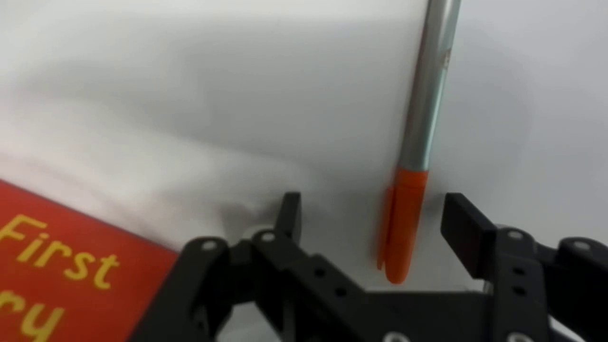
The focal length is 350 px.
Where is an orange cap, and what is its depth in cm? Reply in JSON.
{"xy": [404, 198], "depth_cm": 15.8}
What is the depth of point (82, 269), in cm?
13.4
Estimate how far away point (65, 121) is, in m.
0.138
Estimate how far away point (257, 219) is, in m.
0.165
